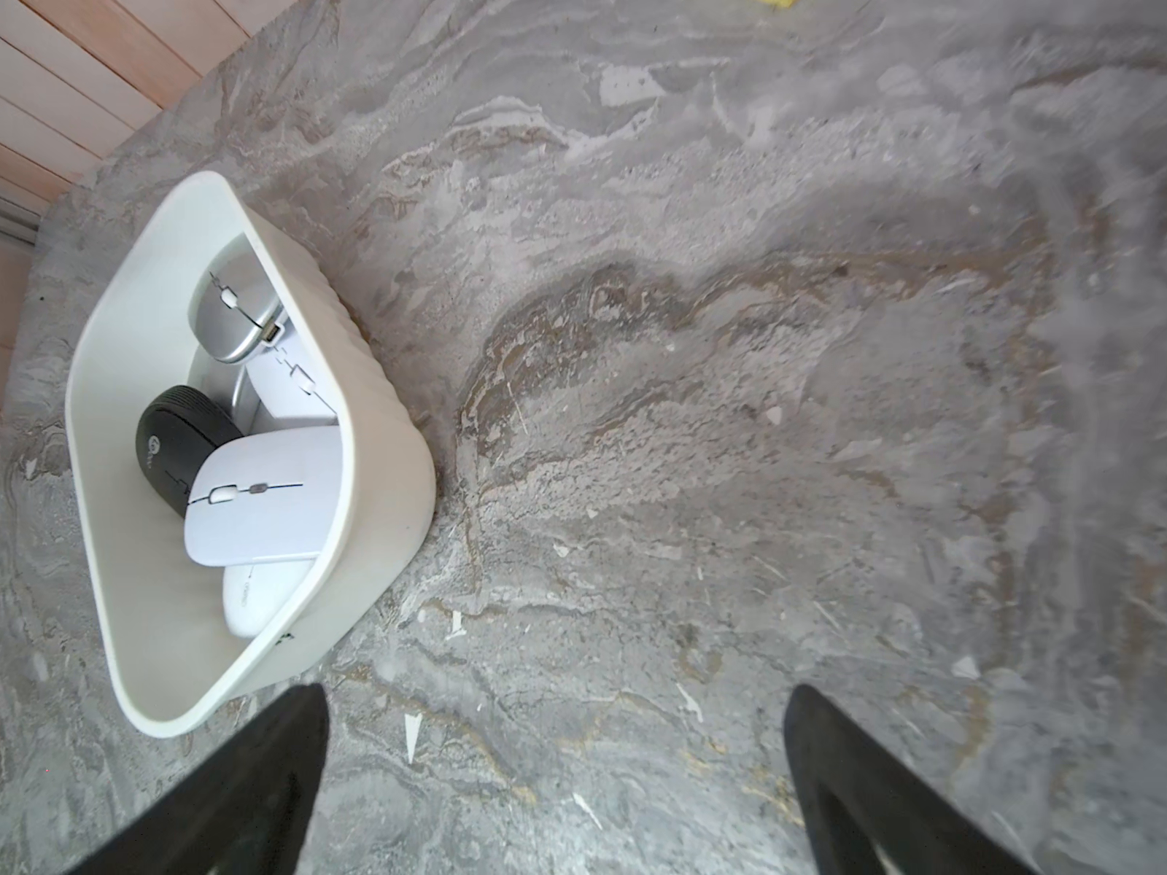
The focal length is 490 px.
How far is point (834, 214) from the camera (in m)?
0.18
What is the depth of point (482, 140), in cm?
27.4
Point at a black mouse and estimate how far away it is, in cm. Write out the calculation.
Location: (186, 426)
Endpoints: (150, 482), (210, 400)
Size in the image = sqrt((210 - 150)**2 + (482 - 400)**2) = 102 px
Actual size ~ 5.4 cm
Distance from the camera = focal length * actual size / size in the image = 490 * 5.4 / 102 = 25.9 cm
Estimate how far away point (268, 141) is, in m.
0.38
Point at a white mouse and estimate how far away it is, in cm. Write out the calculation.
Location: (264, 496)
Endpoints: (258, 434), (268, 562)
Size in the image = sqrt((268 - 258)**2 + (562 - 434)**2) = 128 px
Actual size ~ 6.0 cm
Distance from the camera = focal length * actual size / size in the image = 490 * 6.0 / 128 = 23.0 cm
